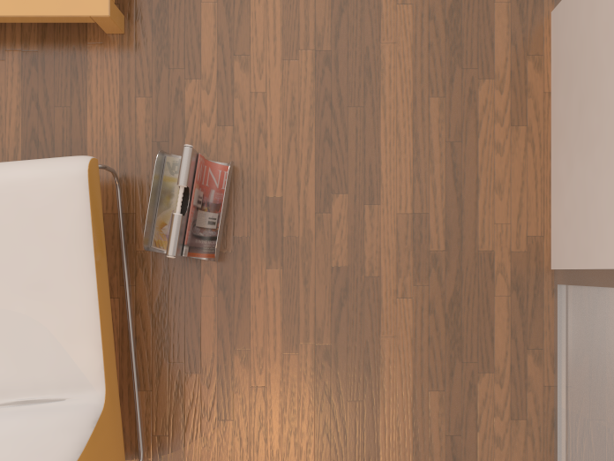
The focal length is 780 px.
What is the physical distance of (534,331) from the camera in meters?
2.10

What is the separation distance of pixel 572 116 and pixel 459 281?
52cm

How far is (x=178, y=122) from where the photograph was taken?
2159mm

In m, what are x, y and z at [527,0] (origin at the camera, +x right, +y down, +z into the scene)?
(0.60, -0.62, 2.15)

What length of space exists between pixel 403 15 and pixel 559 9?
0.41 m

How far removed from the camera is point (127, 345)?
6.99 ft

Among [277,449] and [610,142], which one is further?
[277,449]

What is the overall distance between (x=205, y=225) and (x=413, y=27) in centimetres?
78

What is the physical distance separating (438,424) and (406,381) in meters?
0.15

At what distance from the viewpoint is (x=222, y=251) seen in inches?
84.2

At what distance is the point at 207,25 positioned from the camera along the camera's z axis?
7.12ft

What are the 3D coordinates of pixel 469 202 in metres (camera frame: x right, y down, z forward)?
(0.44, -0.08, 2.13)

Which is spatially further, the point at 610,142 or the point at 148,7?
the point at 148,7

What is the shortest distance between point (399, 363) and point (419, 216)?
1.32 ft

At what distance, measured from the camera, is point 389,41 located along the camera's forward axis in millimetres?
2157

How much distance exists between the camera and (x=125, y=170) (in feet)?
7.08

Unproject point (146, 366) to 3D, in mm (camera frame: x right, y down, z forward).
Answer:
(-436, 369, 2128)

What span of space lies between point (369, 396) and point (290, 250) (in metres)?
0.45

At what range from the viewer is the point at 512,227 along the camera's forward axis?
212 cm

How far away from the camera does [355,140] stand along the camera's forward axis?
84.4 inches

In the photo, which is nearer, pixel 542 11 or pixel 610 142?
pixel 610 142
